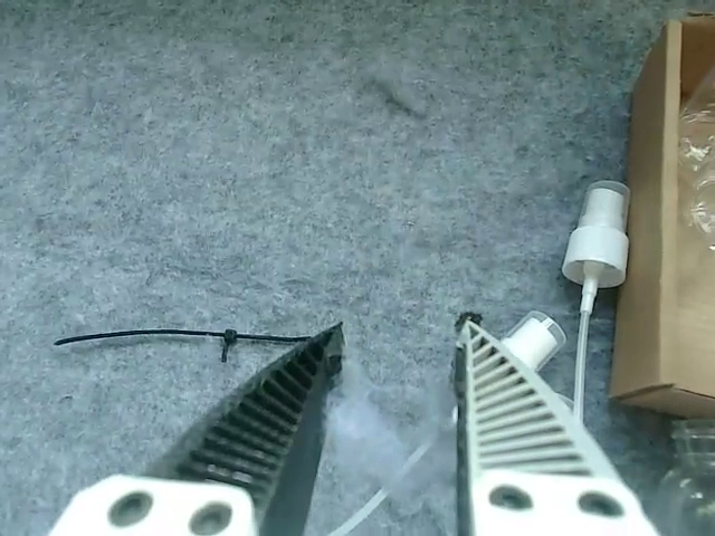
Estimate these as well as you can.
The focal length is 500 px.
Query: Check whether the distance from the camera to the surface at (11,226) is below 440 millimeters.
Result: Yes
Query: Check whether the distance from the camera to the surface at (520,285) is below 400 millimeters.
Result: Yes
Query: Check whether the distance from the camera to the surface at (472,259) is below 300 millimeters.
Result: Yes
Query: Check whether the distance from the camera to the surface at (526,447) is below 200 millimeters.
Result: Yes
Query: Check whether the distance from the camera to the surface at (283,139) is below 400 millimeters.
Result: Yes
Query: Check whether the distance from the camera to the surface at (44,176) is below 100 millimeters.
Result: No
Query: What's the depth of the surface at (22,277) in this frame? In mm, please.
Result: 236
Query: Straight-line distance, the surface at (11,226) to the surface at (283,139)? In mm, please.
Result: 139
